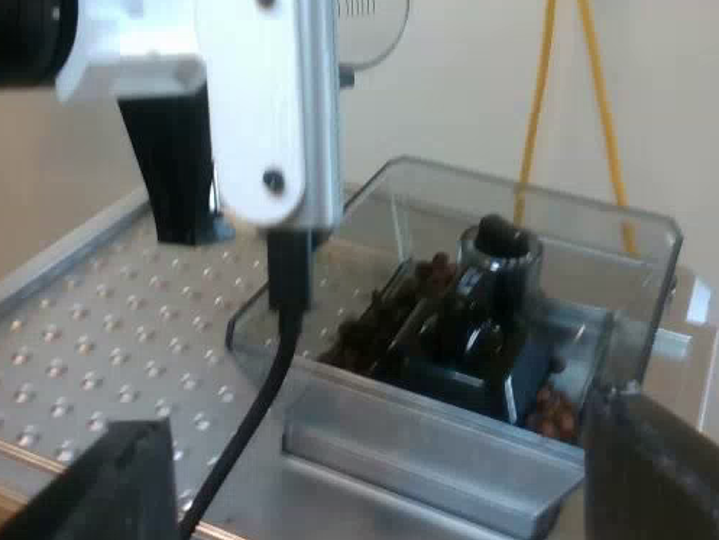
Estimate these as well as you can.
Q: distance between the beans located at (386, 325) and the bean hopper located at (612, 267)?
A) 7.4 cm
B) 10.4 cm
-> B) 10.4 cm
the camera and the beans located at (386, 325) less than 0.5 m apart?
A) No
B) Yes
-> B) Yes
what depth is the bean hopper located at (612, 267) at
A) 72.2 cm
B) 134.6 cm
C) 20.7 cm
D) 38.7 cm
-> D) 38.7 cm
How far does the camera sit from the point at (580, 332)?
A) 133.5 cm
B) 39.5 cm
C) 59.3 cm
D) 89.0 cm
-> B) 39.5 cm
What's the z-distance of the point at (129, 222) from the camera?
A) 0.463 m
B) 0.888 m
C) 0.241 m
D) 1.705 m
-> A) 0.463 m
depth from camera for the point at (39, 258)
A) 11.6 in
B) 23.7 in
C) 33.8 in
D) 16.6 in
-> D) 16.6 in
